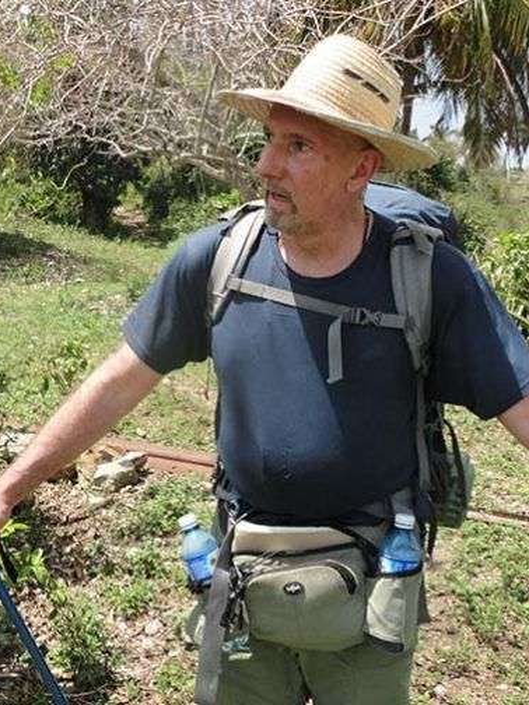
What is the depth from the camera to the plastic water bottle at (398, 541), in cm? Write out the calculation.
Opposite edges: (400, 513), (400, 576)
Physical size across the view ≈ 13.6 cm
Apparent size = 576 - 513 = 63 px
Focal length ≈ 930 px
Distance from the camera = focal length · physical size / apparent size = 930 · 13.6 / 63 = 200.8 cm
